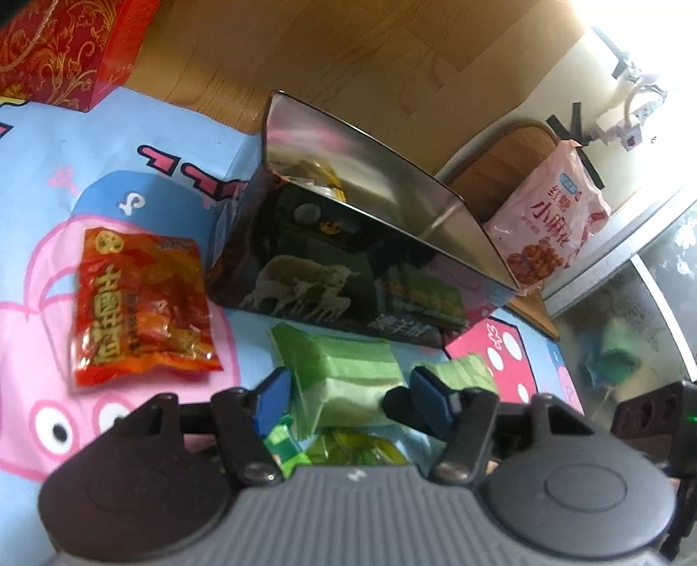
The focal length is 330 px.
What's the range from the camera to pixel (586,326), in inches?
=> ~23.9 in.
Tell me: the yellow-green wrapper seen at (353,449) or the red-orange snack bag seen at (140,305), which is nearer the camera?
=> The red-orange snack bag.
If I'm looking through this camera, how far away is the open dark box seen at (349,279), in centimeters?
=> ~17.1 cm.
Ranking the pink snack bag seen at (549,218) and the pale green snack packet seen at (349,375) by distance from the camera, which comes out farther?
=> The pink snack bag.
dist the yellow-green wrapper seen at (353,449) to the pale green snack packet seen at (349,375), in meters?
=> ~0.038 m.
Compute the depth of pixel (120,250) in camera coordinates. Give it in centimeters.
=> ~13.6 cm.
